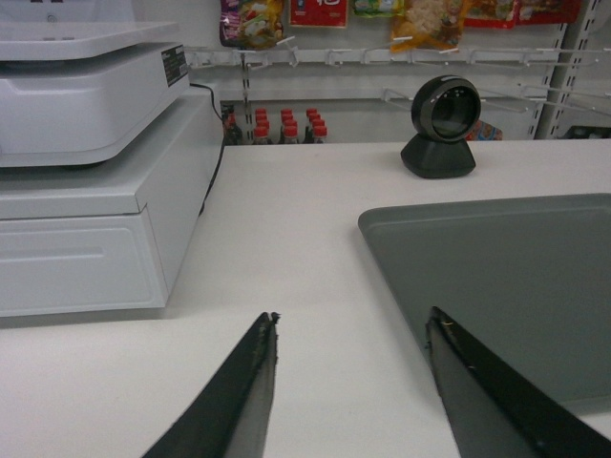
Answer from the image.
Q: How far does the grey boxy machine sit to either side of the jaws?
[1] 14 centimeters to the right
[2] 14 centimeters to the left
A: 2
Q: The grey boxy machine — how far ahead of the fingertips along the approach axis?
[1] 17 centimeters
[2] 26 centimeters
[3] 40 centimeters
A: 1
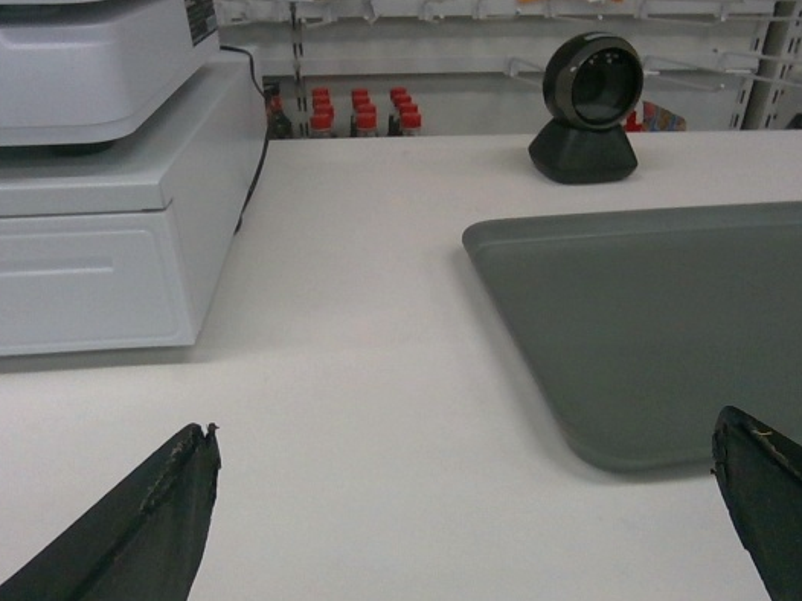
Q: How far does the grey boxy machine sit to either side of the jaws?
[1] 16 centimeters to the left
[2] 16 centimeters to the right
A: 1
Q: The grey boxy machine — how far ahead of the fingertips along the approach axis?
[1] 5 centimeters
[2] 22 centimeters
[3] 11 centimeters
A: 2
